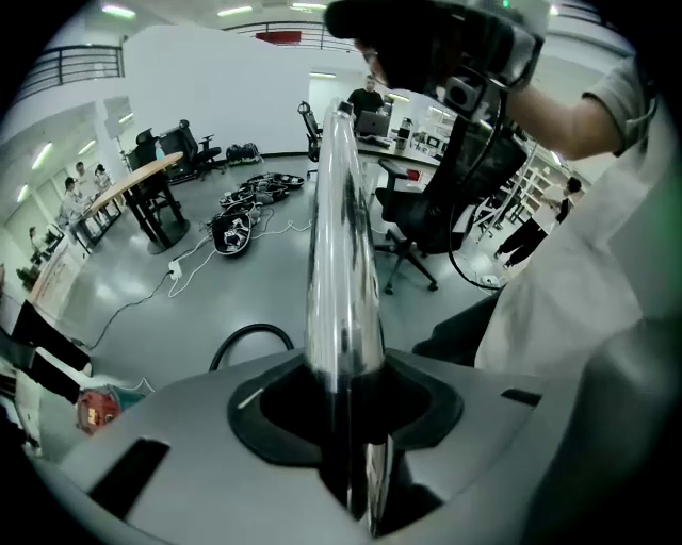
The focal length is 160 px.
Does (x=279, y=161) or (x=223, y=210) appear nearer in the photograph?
(x=223, y=210)

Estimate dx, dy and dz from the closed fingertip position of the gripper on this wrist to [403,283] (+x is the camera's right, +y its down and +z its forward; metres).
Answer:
(0.466, 0.055, 1.064)

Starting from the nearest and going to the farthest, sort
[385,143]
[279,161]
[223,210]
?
[385,143]
[223,210]
[279,161]

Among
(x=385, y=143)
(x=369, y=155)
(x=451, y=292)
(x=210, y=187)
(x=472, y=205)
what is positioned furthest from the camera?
(x=210, y=187)

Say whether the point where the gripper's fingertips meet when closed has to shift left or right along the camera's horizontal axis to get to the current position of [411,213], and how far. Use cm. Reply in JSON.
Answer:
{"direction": "right", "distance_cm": 33.9}

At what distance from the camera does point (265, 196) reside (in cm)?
161.2

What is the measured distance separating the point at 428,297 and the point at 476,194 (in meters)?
0.792

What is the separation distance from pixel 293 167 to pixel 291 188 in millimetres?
1005

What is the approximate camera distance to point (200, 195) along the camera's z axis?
1794 mm

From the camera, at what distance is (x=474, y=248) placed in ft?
5.325

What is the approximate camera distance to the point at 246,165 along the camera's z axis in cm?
260.4

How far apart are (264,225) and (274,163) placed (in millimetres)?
2162

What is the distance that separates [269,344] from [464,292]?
1.528m

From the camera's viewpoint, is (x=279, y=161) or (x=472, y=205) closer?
(x=472, y=205)

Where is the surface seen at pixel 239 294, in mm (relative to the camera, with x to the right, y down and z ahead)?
(-687, 169, 978)

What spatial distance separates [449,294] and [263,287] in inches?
55.44

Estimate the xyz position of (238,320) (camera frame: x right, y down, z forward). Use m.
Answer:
(-0.631, 0.318, 0.869)

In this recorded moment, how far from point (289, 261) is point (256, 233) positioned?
0.487m

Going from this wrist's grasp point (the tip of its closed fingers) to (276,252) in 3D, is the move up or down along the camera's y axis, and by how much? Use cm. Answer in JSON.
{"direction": "up", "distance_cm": 18.8}

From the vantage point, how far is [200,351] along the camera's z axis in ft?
2.318

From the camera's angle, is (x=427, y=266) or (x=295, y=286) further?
(x=427, y=266)

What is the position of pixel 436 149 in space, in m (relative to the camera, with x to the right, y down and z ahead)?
(1.484, -1.871, 1.944)

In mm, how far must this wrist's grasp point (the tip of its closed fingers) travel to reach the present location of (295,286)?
1012

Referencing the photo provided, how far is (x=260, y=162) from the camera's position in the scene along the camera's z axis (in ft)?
8.995

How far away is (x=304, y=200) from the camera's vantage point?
179.5 cm

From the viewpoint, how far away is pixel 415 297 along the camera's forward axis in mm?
1106

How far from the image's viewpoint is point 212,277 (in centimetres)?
102.6
